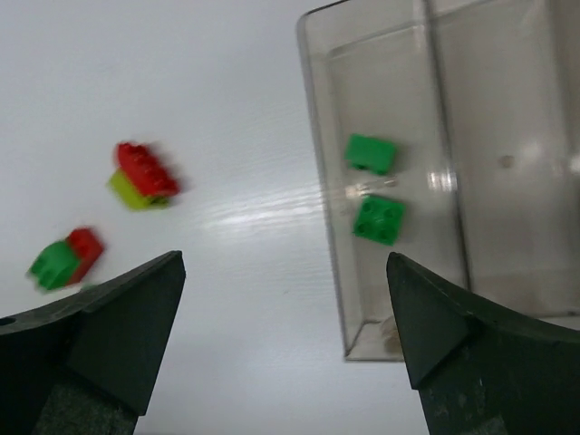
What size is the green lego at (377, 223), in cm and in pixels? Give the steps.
True span: about 3.1 cm
Endpoints: (373, 240), (385, 199)
Apparent span = sqrt((385 - 373)^2 + (240 - 199)^2) = 43 px
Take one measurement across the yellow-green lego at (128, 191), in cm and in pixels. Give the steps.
True span: about 5.0 cm
Endpoints: (109, 179), (156, 208)
Apparent span = sqrt((156 - 109)^2 + (208 - 179)^2) = 55 px
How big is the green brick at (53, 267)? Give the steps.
True span: about 4.8 cm
Endpoints: (38, 283), (72, 249)
Apparent span = sqrt((72 - 38)^2 + (283 - 249)^2) = 48 px
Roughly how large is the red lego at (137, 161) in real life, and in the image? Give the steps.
True span: about 6.3 cm
Endpoints: (121, 142), (165, 196)
Apparent span = sqrt((165 - 121)^2 + (196 - 142)^2) = 70 px
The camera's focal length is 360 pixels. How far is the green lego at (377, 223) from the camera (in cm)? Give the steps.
Depth = focal length * true span / apparent span = 360 * 3.1 / 43 = 26.0 cm
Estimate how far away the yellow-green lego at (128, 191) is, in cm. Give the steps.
Depth = focal length * true span / apparent span = 360 * 5.0 / 55 = 32.7 cm
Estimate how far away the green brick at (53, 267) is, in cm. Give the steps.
Depth = focal length * true span / apparent span = 360 * 4.8 / 48 = 36.0 cm
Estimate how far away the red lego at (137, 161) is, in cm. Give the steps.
Depth = focal length * true span / apparent span = 360 * 6.3 / 70 = 32.4 cm
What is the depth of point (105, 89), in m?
0.364
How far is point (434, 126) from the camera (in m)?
0.260
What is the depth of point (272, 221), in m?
0.309
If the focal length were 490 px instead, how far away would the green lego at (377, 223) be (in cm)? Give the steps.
Depth = focal length * true span / apparent span = 490 * 3.1 / 43 = 35.3 cm
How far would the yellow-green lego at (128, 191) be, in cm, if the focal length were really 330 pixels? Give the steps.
Depth = focal length * true span / apparent span = 330 * 5.0 / 55 = 30.0 cm
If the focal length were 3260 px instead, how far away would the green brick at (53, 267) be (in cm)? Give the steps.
Depth = focal length * true span / apparent span = 3260 * 4.8 / 48 = 326.0 cm
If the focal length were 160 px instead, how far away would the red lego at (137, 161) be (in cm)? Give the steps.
Depth = focal length * true span / apparent span = 160 * 6.3 / 70 = 14.4 cm
